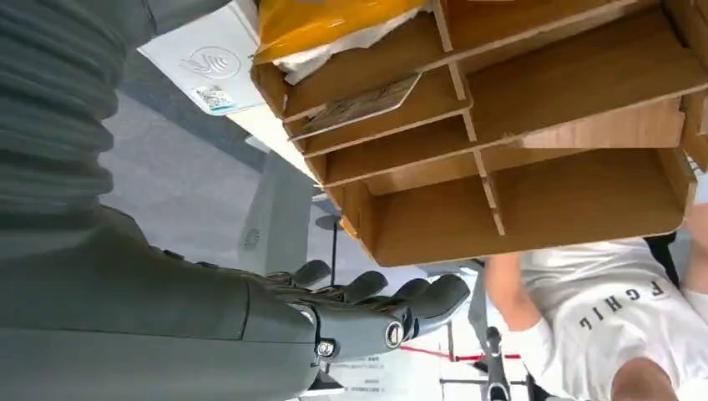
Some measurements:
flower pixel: Can't see any flower.
